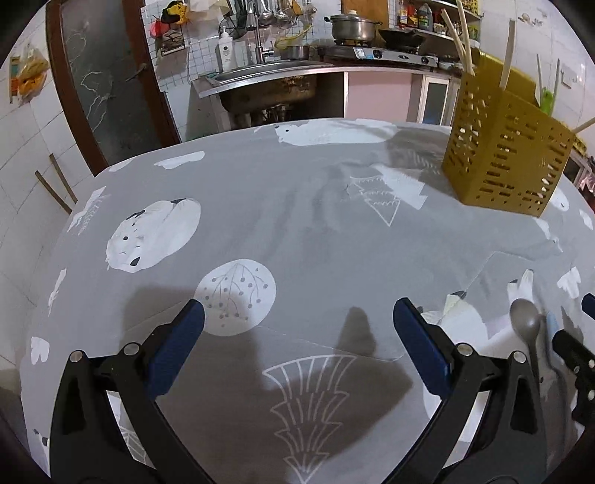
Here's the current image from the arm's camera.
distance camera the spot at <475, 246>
The distance from the camera to the spot at <475, 246> is 157 mm.
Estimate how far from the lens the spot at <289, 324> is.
The distance between the camera and the spot at <289, 324> comes out to 134 mm.
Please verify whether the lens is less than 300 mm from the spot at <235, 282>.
yes
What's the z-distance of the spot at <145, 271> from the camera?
As far as I can tell, the spot at <145, 271> is 165 mm from the camera.
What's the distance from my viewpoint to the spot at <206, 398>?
As far as I can tell, the spot at <206, 398> is 103 mm from the camera.
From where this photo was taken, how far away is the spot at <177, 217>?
Looking through the camera, the spot at <177, 217> is about 205 mm away.
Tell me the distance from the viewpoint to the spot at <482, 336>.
The camera sees the spot at <482, 336> at a depth of 109 mm.
